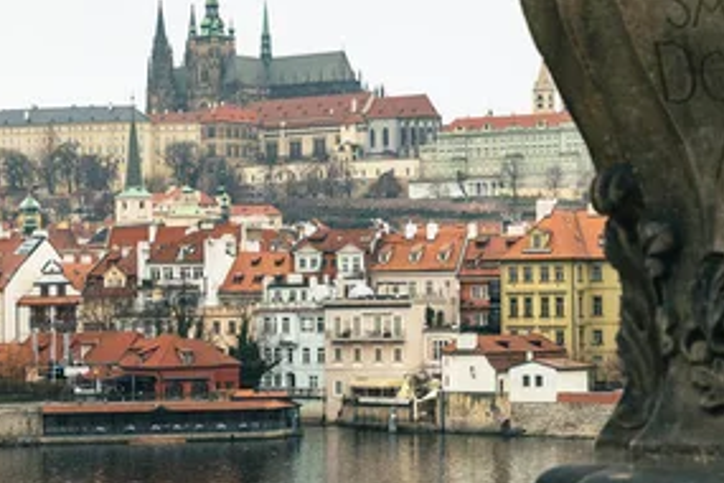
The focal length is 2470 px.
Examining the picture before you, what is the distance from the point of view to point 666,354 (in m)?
3.48

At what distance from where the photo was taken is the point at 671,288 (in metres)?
3.48

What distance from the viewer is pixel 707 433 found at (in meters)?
3.42

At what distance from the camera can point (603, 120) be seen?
354 cm

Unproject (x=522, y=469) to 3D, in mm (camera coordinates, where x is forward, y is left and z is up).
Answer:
(74576, -4846, -6884)

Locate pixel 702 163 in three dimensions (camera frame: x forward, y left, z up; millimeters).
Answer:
(3422, -473, 108)

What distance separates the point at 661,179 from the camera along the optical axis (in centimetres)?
350

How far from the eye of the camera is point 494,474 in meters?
73.4

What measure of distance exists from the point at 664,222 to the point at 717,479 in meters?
0.38

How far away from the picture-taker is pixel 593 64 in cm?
348

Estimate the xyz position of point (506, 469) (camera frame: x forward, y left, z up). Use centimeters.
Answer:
(7558, -444, -698)

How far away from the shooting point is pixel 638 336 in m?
3.58

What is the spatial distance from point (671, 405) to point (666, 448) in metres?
0.06

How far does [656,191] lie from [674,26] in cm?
26

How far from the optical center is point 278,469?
3063 inches
